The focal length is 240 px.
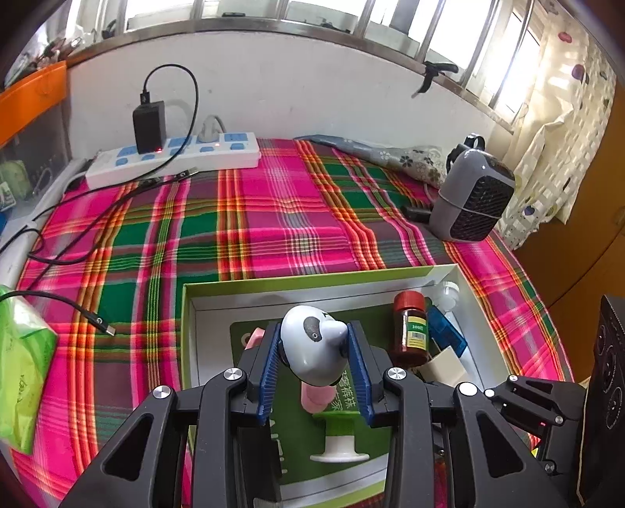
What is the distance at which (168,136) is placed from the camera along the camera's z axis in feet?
1.073

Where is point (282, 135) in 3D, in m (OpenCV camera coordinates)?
(-0.053, -0.238, 0.393)

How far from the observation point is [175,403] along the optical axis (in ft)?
0.205

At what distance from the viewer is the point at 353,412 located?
0.113m

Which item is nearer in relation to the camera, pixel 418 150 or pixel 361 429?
pixel 361 429

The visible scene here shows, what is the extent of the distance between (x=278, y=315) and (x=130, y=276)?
0.438ft

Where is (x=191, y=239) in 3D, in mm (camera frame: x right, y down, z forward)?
(-109, -24, 199)

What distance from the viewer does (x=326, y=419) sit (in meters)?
0.116

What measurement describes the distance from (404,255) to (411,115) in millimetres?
352

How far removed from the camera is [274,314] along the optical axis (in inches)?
6.90

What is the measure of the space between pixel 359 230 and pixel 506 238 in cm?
85.0

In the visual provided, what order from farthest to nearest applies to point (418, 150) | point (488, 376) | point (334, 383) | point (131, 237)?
point (418, 150), point (131, 237), point (488, 376), point (334, 383)

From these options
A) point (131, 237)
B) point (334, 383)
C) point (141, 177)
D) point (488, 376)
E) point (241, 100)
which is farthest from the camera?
point (241, 100)

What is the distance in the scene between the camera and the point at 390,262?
0.244 metres

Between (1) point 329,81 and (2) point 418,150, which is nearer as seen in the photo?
(1) point 329,81

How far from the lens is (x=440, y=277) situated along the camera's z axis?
214mm

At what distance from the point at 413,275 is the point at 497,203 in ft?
0.603

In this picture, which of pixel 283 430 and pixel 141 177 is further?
pixel 141 177

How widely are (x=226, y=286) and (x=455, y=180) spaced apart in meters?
0.263

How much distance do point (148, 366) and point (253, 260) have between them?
0.123 m

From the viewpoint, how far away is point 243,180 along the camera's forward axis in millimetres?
276

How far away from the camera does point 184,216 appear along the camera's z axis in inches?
8.58

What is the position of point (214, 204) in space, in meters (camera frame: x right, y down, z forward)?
(-0.104, -0.066, 0.237)
